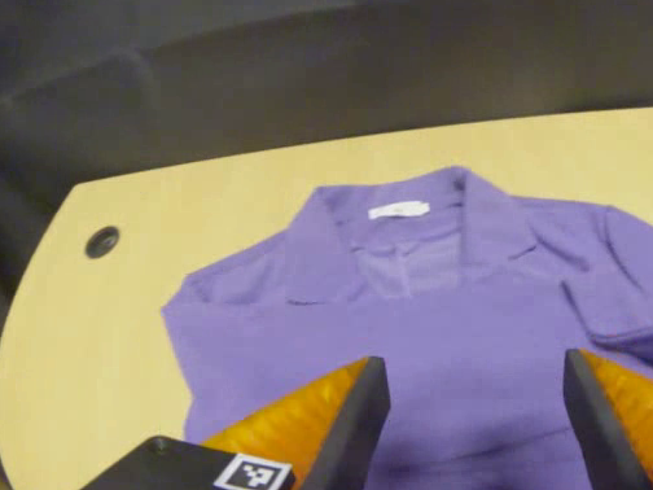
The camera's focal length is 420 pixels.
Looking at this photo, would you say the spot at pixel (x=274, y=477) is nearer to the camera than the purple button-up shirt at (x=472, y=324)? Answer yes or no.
Yes.

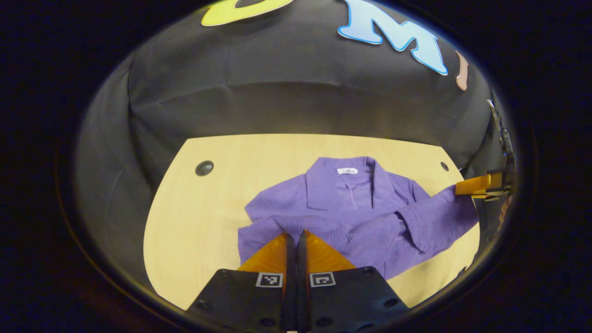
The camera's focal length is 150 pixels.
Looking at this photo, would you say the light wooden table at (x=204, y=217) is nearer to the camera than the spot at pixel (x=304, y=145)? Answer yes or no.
Yes.

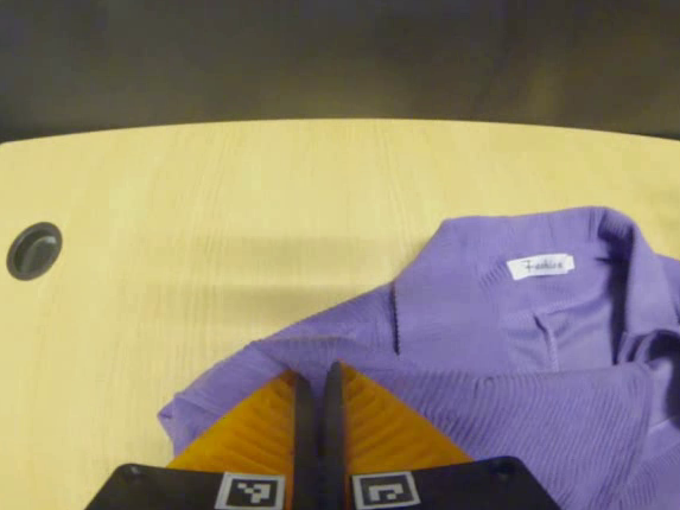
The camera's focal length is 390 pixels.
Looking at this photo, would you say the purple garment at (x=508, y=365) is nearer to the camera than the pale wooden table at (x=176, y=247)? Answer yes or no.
Yes.

